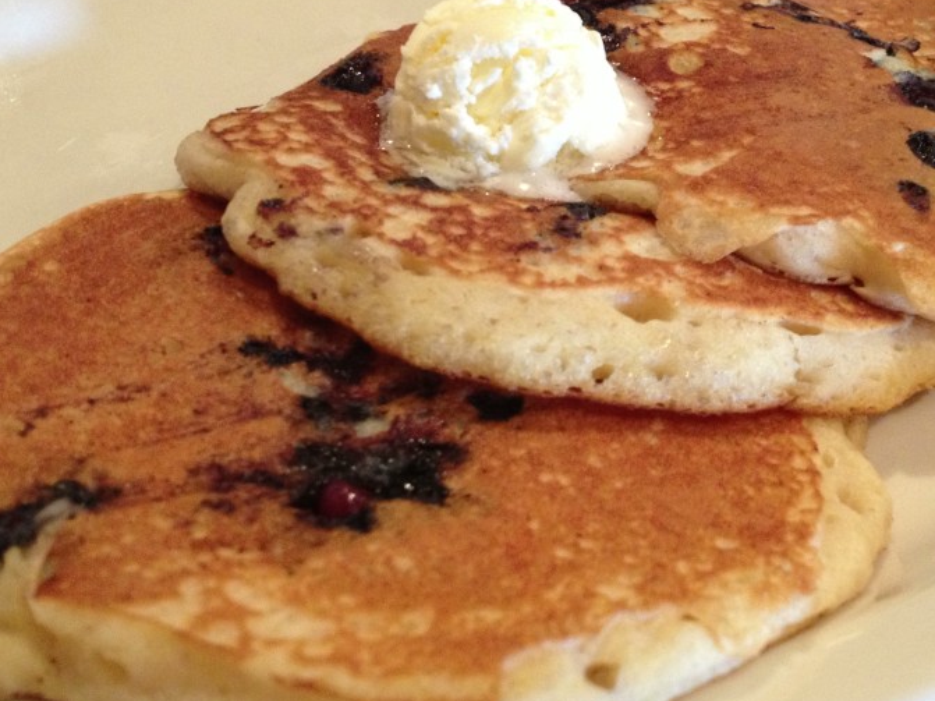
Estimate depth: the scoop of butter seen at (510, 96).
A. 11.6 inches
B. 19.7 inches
A

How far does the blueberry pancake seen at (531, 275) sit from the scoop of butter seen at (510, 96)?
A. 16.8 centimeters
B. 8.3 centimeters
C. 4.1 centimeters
C

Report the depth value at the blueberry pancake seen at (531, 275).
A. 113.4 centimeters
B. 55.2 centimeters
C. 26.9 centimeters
C

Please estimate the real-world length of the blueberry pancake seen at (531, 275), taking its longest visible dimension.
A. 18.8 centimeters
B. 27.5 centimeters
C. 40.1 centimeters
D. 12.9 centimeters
D

